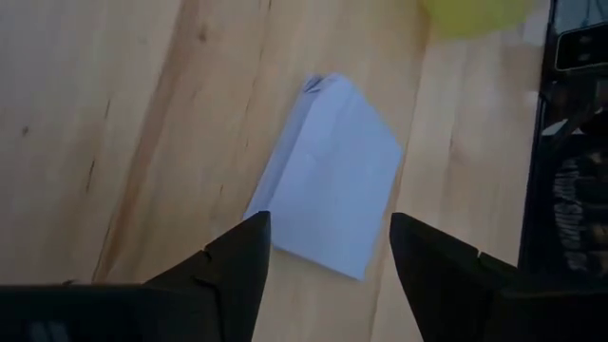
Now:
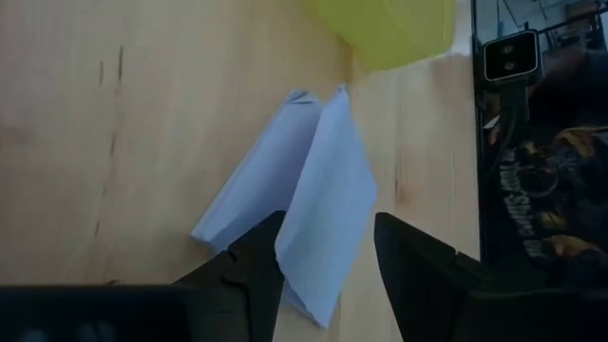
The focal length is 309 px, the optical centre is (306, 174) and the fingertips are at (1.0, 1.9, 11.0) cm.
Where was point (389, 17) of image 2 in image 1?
out of view
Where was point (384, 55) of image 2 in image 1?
[458, 27]
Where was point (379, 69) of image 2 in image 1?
[451, 39]
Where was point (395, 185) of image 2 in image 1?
[451, 143]
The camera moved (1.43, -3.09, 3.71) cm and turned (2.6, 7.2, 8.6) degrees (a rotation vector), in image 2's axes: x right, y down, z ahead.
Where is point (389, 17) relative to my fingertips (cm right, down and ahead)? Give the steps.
Match in image 1: out of view, so can't triangulate
Depth by eye: about 14.5 cm
Right of the camera = (x - centre x) * depth / focal length = (389 - 306) * 14.5 / 309 = 3.9 cm
Down from the camera = (y - centre y) * depth / focal length = (17 - 174) * 14.5 / 309 = -7.4 cm
Offset = (right, down, depth) - fingertips = (3.9, -7.4, 14.5) - (1.0, 1.9, 11.0) = (2.9, -9.3, 3.5) cm
Would closing now pinch that exact spot? no
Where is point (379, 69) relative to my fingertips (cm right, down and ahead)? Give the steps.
Match in image 1: (451, 39)
Lens distortion: small, but the shift is too small to rely on once the turn is undone
Depth by eye: about 18.9 cm
Right of the camera = (x - centre x) * depth / focal length = (379 - 306) * 18.9 / 309 = 4.5 cm
Down from the camera = (y - centre y) * depth / focal length = (69 - 174) * 18.9 / 309 = -6.4 cm
Offset = (right, down, depth) - fingertips = (4.5, -6.4, 18.9) - (1.0, 1.9, 11.0) = (3.5, -8.3, 7.9) cm
Would closing now pinch that exact spot? no
